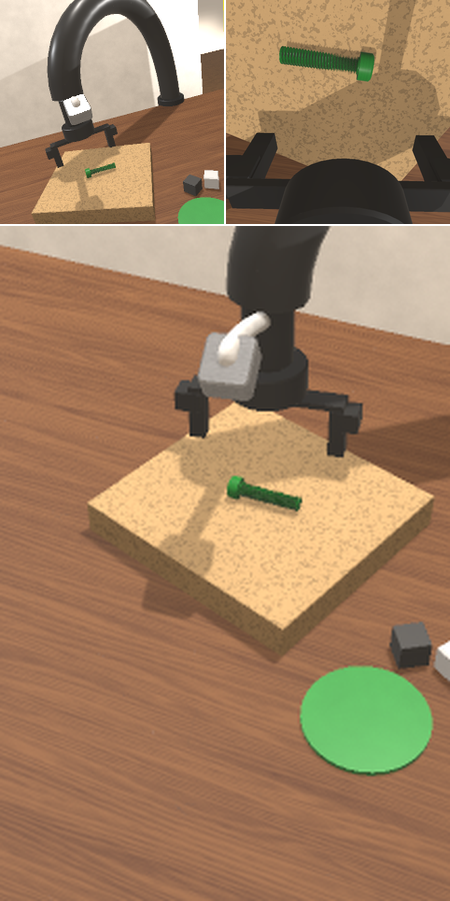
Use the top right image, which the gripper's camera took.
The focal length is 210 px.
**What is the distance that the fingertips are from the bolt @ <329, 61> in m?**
0.062 m

